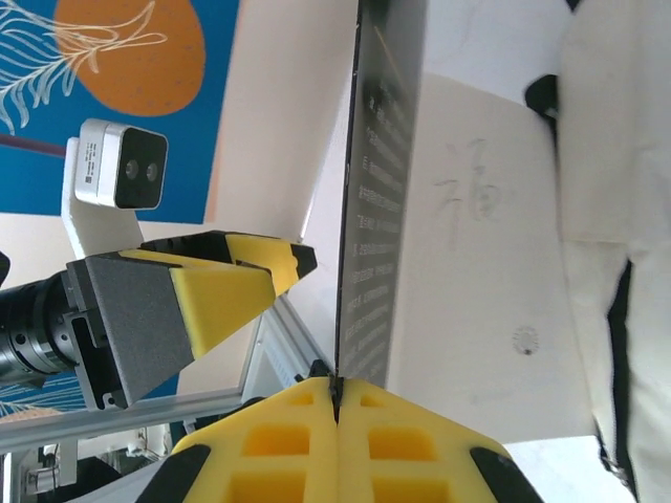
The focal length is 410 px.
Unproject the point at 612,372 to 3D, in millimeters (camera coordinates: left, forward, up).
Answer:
(-156, 226, -68)

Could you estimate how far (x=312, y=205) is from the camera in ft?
1.936

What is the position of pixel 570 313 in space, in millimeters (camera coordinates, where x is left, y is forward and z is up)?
(-148, 253, -40)

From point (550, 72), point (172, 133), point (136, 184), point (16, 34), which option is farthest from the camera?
point (172, 133)

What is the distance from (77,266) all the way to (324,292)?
415 millimetres

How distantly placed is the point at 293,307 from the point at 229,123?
0.940 ft

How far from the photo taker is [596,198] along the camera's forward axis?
0.243m

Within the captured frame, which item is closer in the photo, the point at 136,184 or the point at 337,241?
the point at 136,184

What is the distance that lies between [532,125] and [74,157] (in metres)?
0.269

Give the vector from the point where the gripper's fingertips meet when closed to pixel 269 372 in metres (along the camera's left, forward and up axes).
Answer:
(0.106, 0.598, -0.173)

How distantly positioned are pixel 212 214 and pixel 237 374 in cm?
34.9

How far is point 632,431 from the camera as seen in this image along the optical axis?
218mm

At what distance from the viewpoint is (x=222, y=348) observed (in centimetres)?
75.8

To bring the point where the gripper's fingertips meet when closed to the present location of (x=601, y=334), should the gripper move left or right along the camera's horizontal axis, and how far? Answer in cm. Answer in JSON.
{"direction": "right", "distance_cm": 15.2}

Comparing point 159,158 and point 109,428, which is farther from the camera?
point 109,428

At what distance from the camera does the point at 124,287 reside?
151mm

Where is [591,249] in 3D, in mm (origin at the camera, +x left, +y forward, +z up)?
(-156, 245, 0)

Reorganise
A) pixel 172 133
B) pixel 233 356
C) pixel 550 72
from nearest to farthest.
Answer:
pixel 550 72 → pixel 172 133 → pixel 233 356

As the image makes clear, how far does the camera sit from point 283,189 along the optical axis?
2.130 feet

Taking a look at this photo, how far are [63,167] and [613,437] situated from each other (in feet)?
1.941

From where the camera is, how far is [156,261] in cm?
15.6

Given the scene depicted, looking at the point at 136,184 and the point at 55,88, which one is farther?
the point at 55,88

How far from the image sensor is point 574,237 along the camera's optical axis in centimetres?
25.6

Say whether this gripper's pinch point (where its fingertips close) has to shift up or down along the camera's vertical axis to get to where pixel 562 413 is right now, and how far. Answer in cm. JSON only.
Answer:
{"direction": "down", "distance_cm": 6.1}

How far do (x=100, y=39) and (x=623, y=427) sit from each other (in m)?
0.584

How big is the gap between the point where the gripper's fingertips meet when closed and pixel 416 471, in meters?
0.037

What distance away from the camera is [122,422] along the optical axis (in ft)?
2.203
